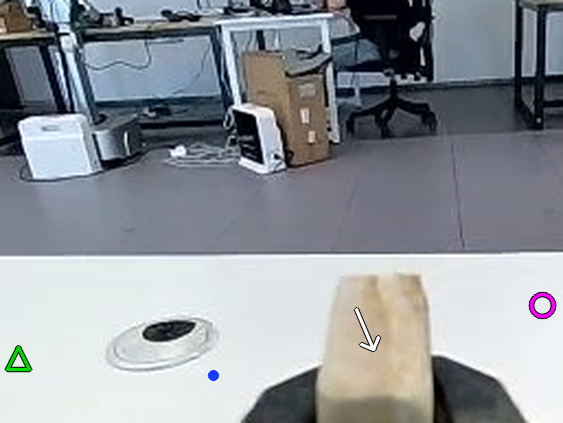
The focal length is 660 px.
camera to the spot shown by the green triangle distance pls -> roughly 0.412 m
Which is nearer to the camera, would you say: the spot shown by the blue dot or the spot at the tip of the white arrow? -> the spot at the tip of the white arrow
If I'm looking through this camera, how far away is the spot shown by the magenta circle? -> roughly 0.374 m
